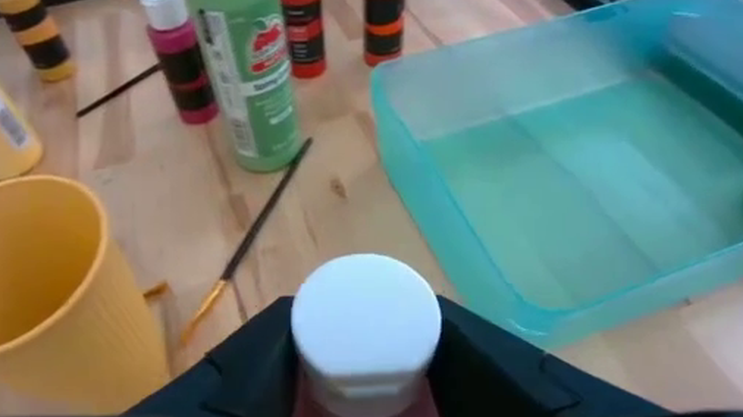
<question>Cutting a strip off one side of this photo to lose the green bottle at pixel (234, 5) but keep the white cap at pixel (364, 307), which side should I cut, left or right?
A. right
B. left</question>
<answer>B. left</answer>
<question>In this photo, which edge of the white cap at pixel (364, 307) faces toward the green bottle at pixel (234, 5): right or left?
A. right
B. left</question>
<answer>B. left</answer>
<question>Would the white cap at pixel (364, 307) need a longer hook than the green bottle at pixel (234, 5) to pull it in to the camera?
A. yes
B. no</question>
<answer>B. no</answer>
